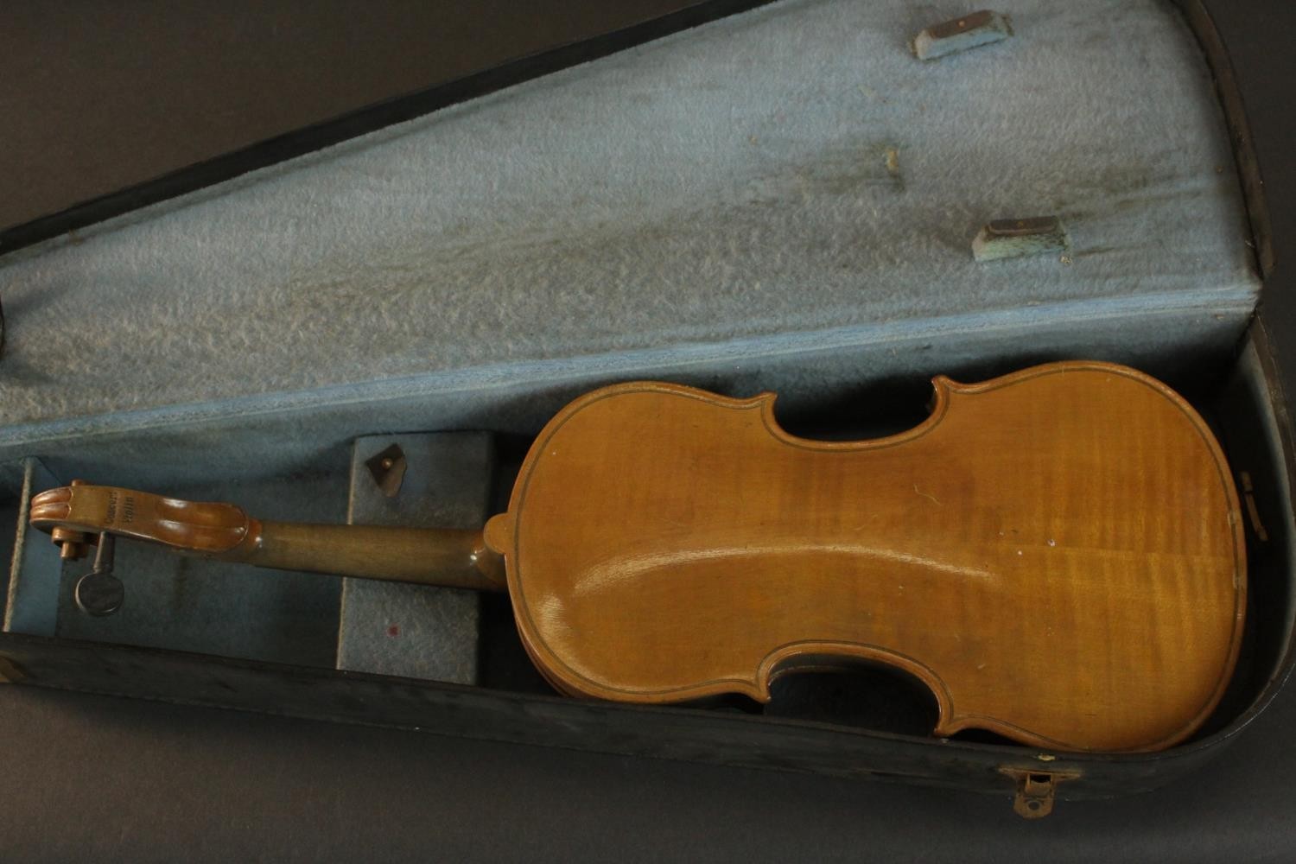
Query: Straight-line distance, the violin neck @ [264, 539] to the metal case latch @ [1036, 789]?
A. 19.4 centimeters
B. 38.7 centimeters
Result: B. 38.7 centimeters
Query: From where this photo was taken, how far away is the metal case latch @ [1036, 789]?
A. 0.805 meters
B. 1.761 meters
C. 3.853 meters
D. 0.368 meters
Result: A. 0.805 meters
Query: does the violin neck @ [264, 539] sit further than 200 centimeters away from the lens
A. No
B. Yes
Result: A. No
